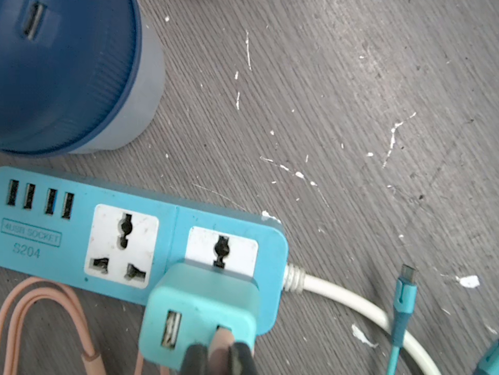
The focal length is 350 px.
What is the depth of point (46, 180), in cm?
17.2
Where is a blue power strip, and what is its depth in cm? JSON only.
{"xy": [100, 237], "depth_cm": 16.6}
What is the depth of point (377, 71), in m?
0.18
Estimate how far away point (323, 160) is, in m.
0.19
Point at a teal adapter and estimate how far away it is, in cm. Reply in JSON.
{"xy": [200, 300], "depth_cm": 11.5}
